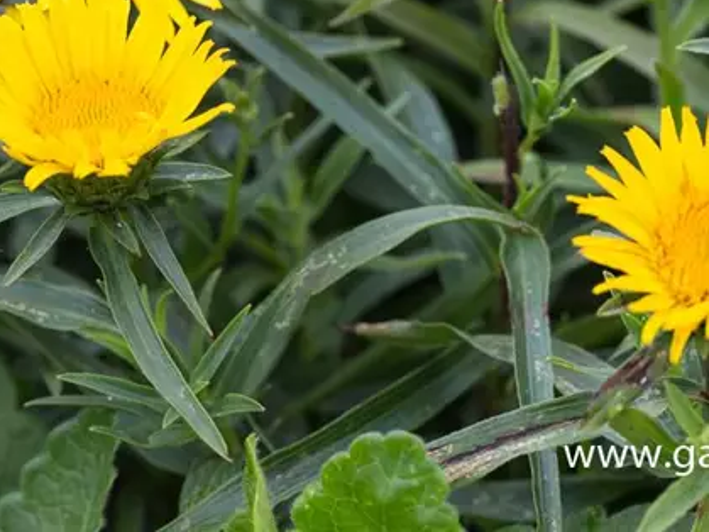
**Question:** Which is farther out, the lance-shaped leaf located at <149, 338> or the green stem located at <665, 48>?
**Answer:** the green stem

